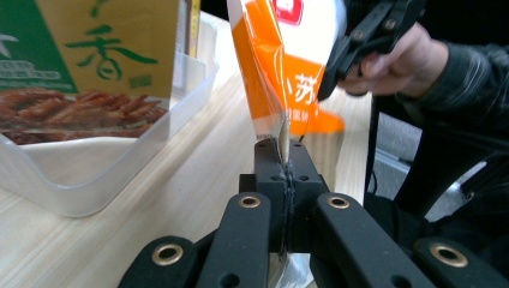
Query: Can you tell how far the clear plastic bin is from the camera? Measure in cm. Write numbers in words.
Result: twenty-two centimetres
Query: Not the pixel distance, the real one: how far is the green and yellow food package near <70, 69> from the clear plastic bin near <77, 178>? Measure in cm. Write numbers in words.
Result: eleven centimetres
